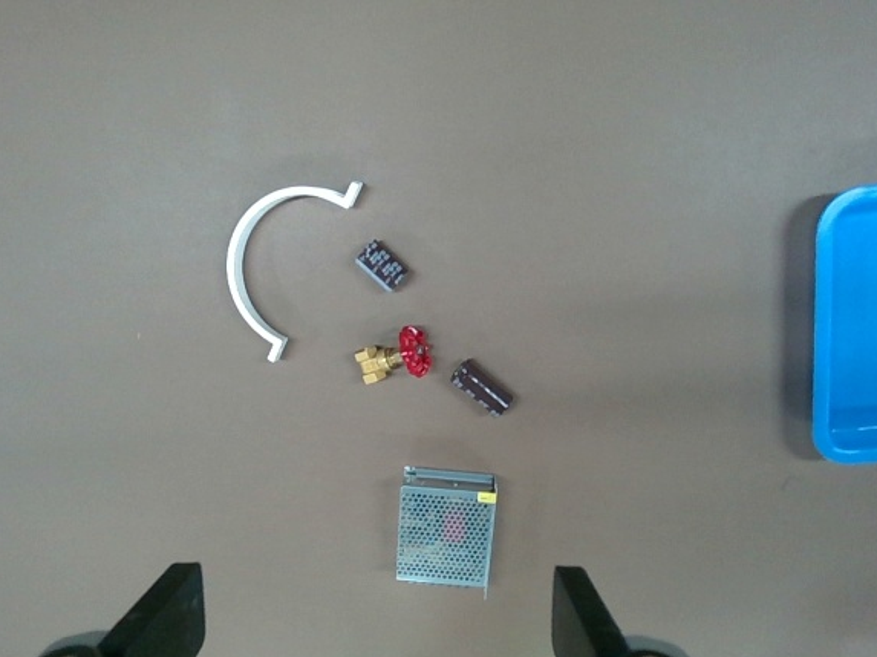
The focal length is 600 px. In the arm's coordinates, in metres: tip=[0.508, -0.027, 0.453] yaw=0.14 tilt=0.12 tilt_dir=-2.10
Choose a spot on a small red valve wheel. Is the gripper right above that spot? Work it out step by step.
Small red valve wheel: at (415, 351)
Going straight down, the gripper lands at: (438, 353)
Offset right in the picture ≈ -0.020 m
Offset up in the picture ≈ 0.008 m
Picture right, in the arm's axes = (cos(yaw), sin(yaw)) = (cos(0.14), sin(0.14)) = (0.990, 0.140)
Picture up, in the arm's axes = (-sin(yaw), cos(yaw)) = (-0.140, 0.990)
Move = offset right * picture right + offset up * picture up = -0.020 * (0.990, 0.140) + 0.008 * (-0.140, 0.990) = (-0.021, 0.005) m
New position = tip + move = (0.508, -0.027) + (-0.021, 0.005) = (0.487, -0.022) m
Length of the move = sqrt((-0.021)^2 + 0.005^2) = 0.022 m
Lined up (within 0.02 m)? 0.022 >= 0.02, so no
